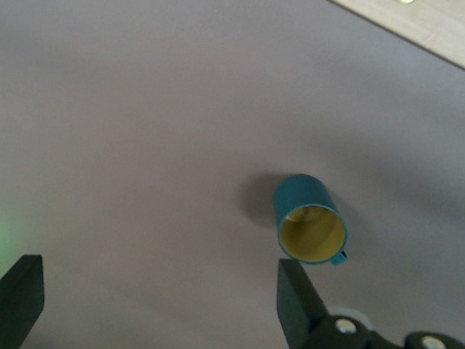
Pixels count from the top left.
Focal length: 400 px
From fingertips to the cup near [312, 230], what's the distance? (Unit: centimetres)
Approximately 42.8 centimetres.

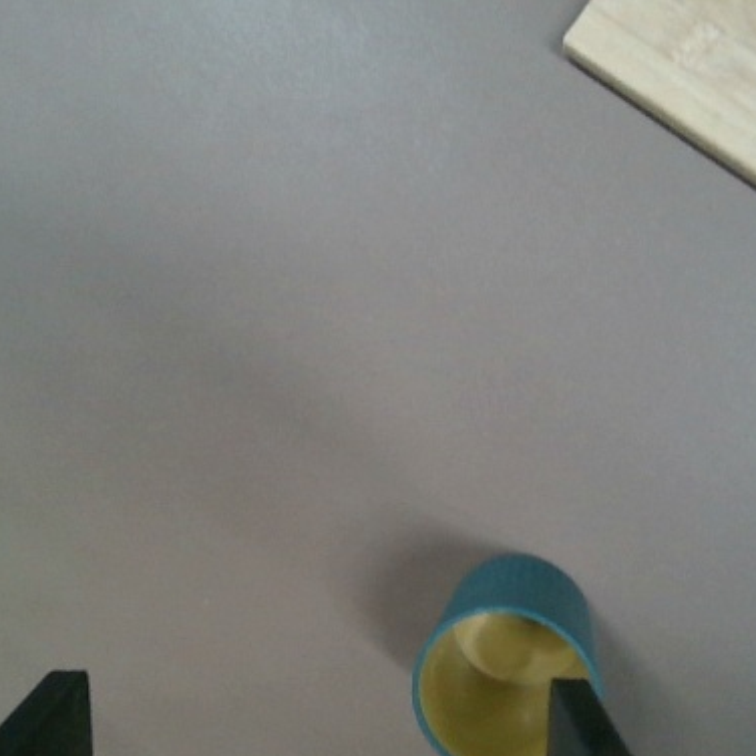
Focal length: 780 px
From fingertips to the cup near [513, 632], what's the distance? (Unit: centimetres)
Approximately 28.3 centimetres.

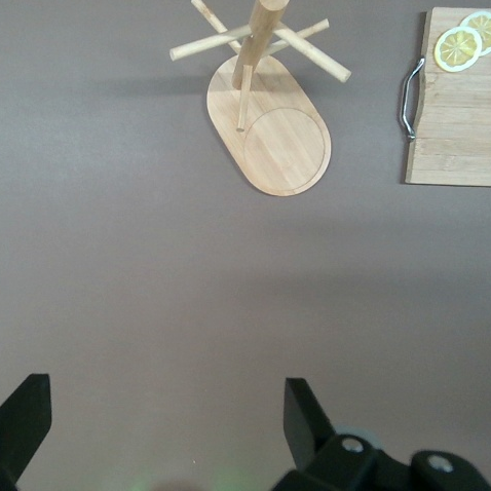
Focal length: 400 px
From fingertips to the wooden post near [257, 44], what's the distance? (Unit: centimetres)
Approximately 33.8 centimetres.

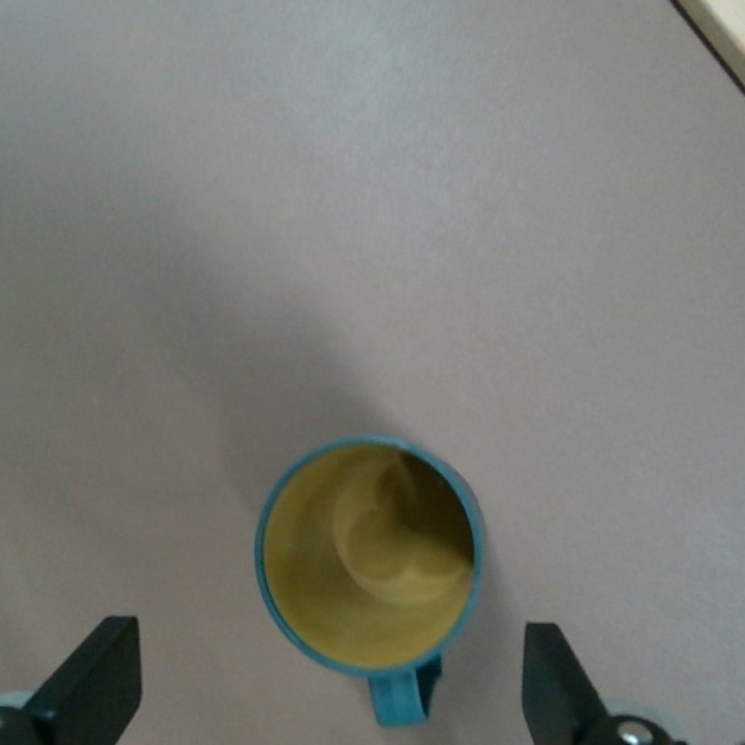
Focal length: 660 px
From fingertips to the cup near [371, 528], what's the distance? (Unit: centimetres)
Approximately 15.8 centimetres.

